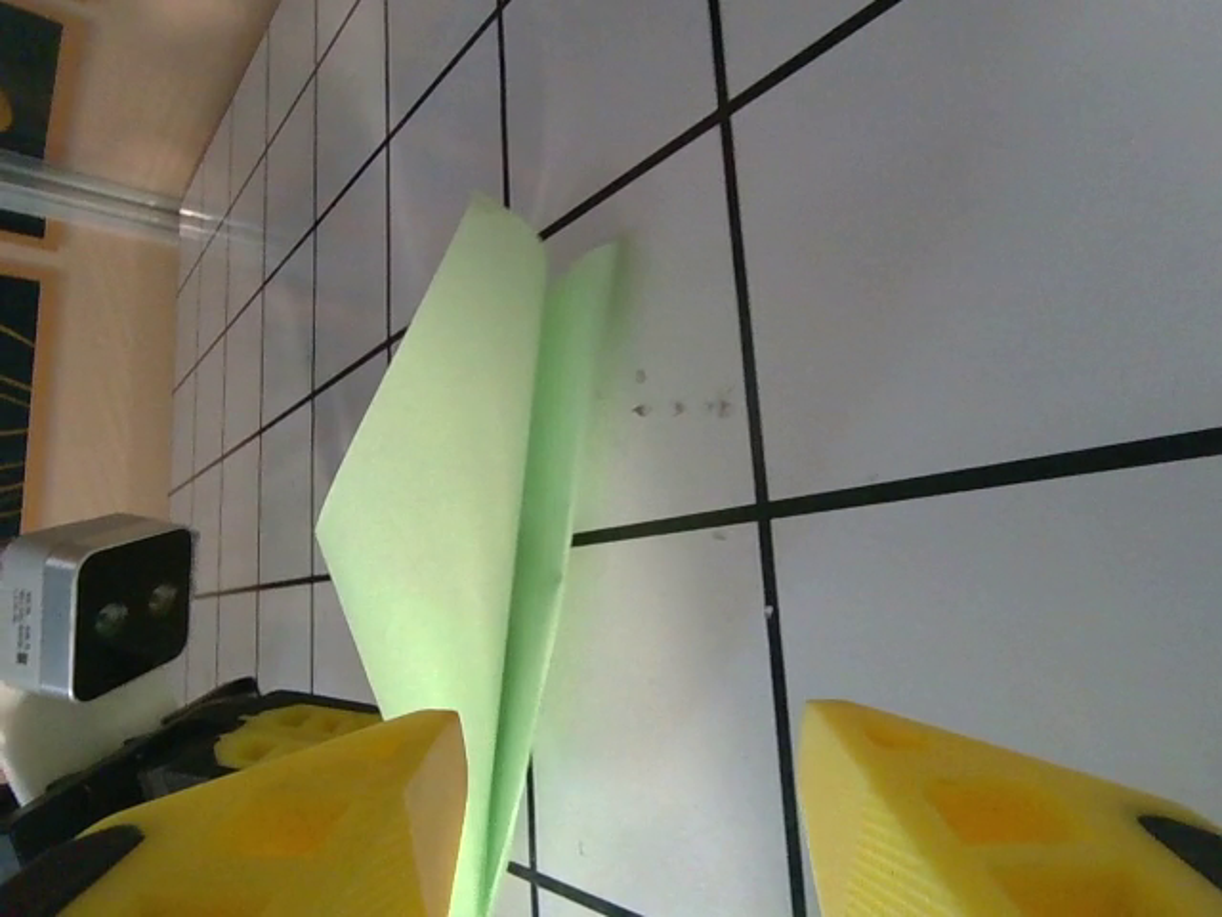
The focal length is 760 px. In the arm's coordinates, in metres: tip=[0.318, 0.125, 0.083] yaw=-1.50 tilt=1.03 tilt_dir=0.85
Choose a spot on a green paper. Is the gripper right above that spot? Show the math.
Green paper: at (447, 514)
Where the gripper would land: (927, 696)
Offset right in the image ≈ -0.105 m
Offset up in the image ≈ 0.044 m
Image right, in the arm's axes = (cos(yaw), sin(yaw)) = (cos(-1.50), sin(-1.50)) = (0.071, -0.997)
Image up, in the arm's axes = (-sin(yaw), cos(yaw)) = (0.997, 0.071)
Move = offset right × image right + offset up × image up = -0.105 × (0.071, -0.997) + 0.044 × (0.997, 0.071) = (0.036, 0.108) m
New position = tip + move = (0.318, 0.125) + (0.036, 0.108) = (0.354, 0.233) m
Distance to move = √(0.036² + 0.108²) = 0.114 m
Lined up (within 0.02 m)? 0.114 ≥ 0.02, so no
